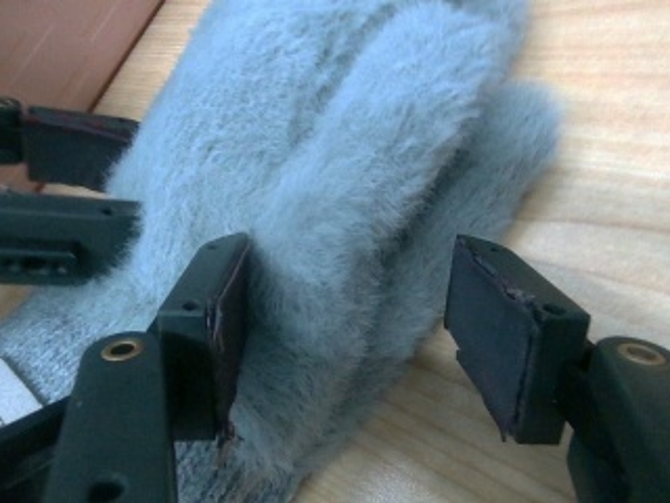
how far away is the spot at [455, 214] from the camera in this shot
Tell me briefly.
The spot at [455, 214] sits about 10.9 cm away.
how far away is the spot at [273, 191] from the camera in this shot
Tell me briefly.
The spot at [273, 191] sits about 10.2 cm away.
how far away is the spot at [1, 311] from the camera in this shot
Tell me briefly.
The spot at [1, 311] sits about 19.7 cm away.
